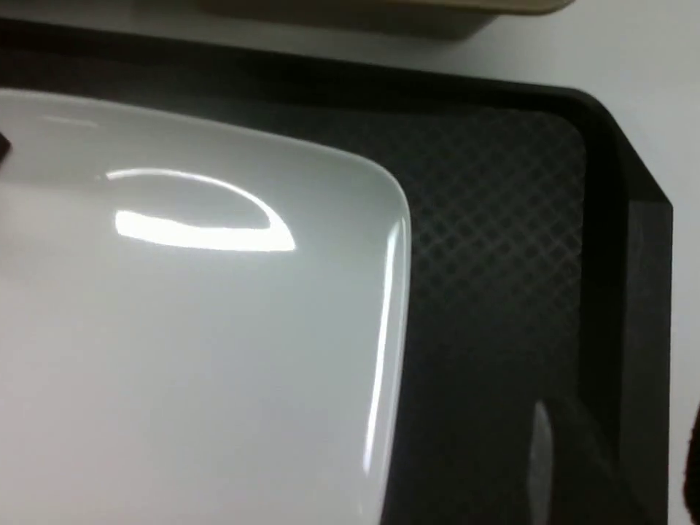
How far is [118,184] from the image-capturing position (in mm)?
353

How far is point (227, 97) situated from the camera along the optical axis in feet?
1.222

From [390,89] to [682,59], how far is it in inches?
7.23

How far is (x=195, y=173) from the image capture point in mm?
356

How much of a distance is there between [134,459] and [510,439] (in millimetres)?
190

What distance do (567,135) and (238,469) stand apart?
0.257 meters

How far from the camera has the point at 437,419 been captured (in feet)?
1.134

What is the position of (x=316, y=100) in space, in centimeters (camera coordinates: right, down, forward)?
(-1.9, -9.1, 37.5)

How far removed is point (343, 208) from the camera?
0.362 meters

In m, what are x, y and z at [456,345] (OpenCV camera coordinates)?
(0.057, 0.045, 0.352)

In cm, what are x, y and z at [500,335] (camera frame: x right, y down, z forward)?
(8.2, 4.0, 35.4)

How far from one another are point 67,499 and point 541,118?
317 mm

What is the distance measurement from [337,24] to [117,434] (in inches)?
9.72

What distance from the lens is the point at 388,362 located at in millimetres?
348

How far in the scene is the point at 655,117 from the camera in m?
0.389

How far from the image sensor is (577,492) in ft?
0.266

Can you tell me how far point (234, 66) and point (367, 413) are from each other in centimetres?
20.3

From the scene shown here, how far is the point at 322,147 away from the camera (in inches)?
14.45
